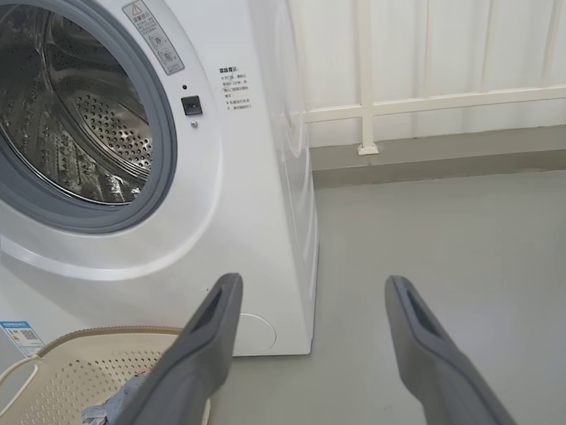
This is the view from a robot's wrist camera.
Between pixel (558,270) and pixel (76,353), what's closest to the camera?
pixel (76,353)
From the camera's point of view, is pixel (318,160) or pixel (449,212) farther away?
pixel (318,160)
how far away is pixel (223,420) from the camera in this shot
54.5 centimetres
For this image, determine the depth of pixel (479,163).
112.8 centimetres
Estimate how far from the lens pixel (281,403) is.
55.3 centimetres
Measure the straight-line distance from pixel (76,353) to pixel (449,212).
90.3 centimetres
